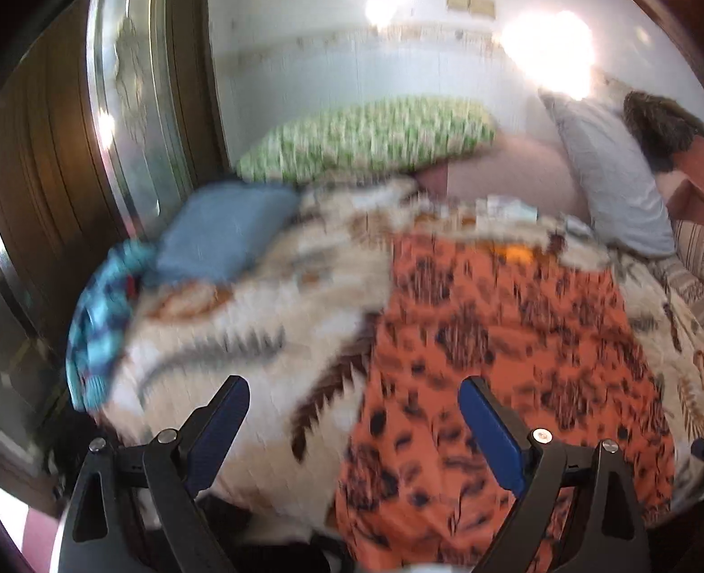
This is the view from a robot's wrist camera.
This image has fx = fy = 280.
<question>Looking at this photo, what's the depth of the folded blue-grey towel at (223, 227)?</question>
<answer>465mm.</answer>
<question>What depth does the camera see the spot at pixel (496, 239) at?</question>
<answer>521mm.</answer>
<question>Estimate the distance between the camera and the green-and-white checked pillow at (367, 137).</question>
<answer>599mm.</answer>
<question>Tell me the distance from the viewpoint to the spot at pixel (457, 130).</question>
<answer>559mm.</answer>
